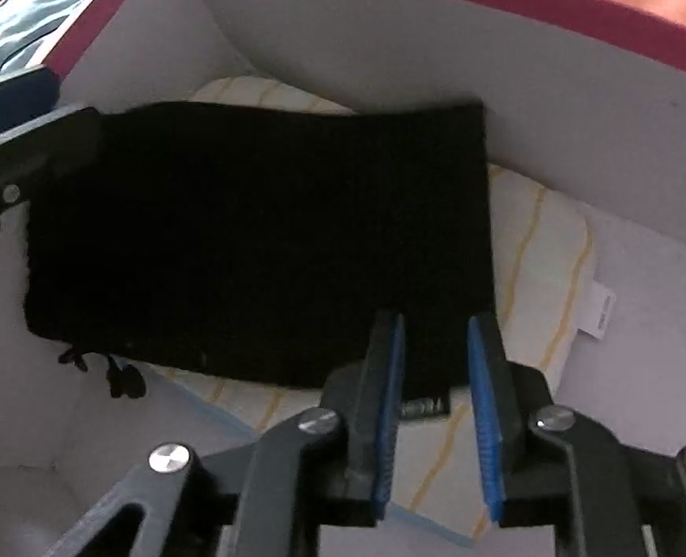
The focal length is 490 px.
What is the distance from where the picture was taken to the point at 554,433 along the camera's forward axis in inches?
2.91

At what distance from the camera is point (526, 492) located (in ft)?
0.223

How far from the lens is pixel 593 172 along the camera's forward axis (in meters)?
0.146

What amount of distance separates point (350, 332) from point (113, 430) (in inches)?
4.87

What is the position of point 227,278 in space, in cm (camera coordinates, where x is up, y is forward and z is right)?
(-0.1, 16.7, -4.0)

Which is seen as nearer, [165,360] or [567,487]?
[567,487]

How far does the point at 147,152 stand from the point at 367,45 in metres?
0.088

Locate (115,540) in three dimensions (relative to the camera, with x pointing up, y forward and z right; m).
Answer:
(-0.042, 0.063, -0.038)

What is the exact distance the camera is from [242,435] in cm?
17.9

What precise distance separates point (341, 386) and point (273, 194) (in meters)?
0.093

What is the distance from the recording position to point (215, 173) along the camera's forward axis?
0.170m

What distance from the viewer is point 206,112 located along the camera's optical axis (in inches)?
6.72

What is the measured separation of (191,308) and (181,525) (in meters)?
0.109

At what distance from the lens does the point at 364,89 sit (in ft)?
0.575

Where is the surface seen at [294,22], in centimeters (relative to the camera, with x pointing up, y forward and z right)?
(9.0, 15.7, -2.0)

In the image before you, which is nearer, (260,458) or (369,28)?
(260,458)

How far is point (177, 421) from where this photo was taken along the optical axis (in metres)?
0.188

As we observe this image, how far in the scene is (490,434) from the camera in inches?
3.12

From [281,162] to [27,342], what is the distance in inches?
5.19

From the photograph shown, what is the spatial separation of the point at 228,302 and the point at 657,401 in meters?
0.156
